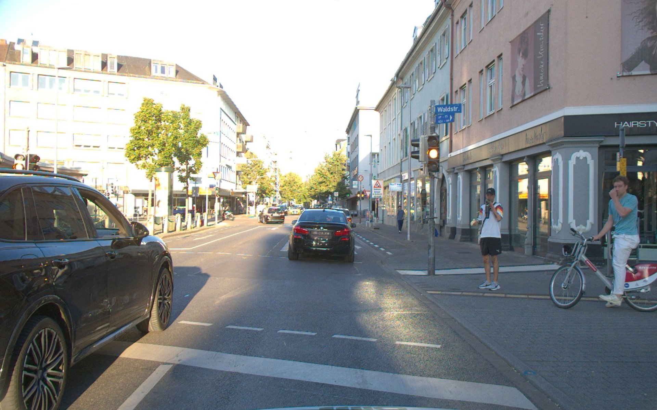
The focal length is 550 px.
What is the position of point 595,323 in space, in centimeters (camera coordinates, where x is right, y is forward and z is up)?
(340, 719, -151)

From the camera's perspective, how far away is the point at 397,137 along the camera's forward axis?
44317 millimetres

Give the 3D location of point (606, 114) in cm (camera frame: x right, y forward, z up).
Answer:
(699, 1420, 212)

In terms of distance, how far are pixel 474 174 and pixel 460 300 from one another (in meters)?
16.3

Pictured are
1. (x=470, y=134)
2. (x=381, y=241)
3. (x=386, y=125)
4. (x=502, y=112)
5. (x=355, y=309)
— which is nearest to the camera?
(x=355, y=309)

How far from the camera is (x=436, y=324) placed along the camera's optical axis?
281 inches

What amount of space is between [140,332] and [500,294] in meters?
6.21

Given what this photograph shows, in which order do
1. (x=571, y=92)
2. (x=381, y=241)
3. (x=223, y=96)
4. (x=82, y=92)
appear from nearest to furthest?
1. (x=571, y=92)
2. (x=381, y=241)
3. (x=82, y=92)
4. (x=223, y=96)

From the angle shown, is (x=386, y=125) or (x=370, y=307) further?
(x=386, y=125)

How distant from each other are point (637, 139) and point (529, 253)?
4622 mm

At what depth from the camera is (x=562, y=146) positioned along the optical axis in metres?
14.7

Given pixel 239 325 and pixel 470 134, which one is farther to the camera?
pixel 470 134

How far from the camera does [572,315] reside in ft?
25.4

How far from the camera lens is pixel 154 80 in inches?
2716

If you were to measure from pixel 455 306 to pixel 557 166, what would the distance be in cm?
804

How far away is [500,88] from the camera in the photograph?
66.0 feet

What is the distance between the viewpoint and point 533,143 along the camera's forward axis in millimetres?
16647

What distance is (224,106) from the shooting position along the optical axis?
7973 cm

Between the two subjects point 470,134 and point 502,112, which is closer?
point 502,112

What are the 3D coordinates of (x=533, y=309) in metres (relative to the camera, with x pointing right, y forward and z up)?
(2.98, 8.24, -1.53)

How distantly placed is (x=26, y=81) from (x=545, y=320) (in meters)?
73.4

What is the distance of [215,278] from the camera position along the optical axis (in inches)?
446

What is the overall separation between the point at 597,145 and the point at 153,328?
12.3 m
